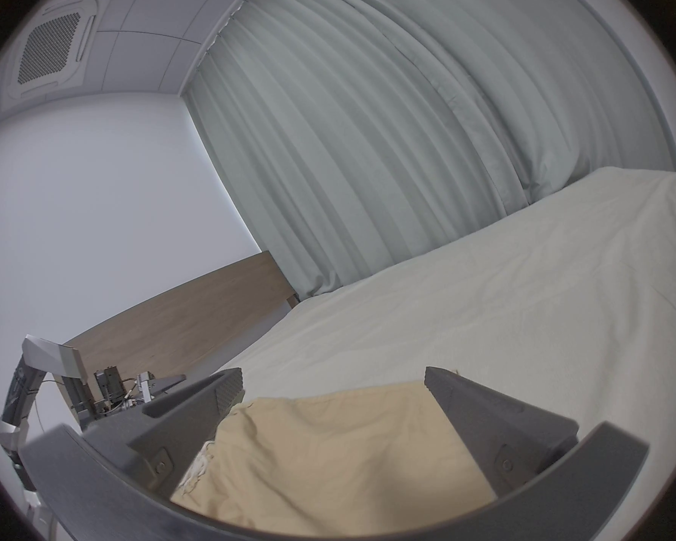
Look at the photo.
Q: Depth estimate for point (449, 181), please.
A: It's 803 mm away.
Q: Measure how far point (370, 425) and point (328, 242) are from each other.
A: Looks like 1070 mm.
Q: From where this photo was taken, how far away is point (370, 425)?
A: That's 209 mm.
Q: How far is point (283, 418) from me, looking through this camera?
A: Close to 276 mm.
Q: Please determine whether point (394, 404) is closer to the camera than point (268, 182). Yes or no?
A: Yes
